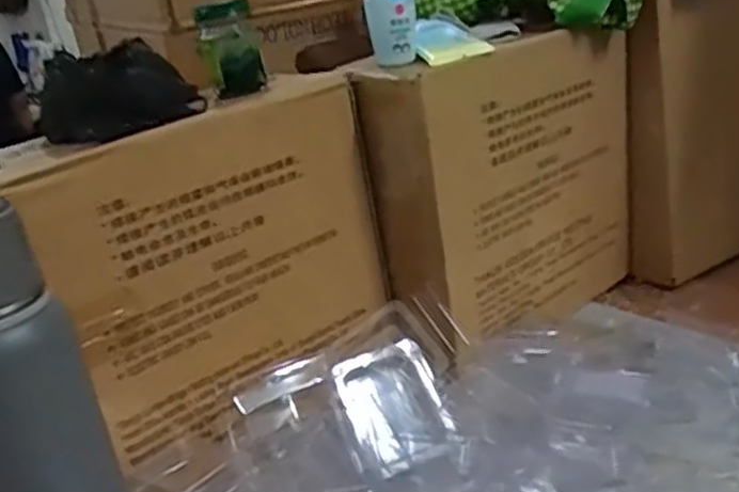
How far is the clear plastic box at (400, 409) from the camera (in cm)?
60.5
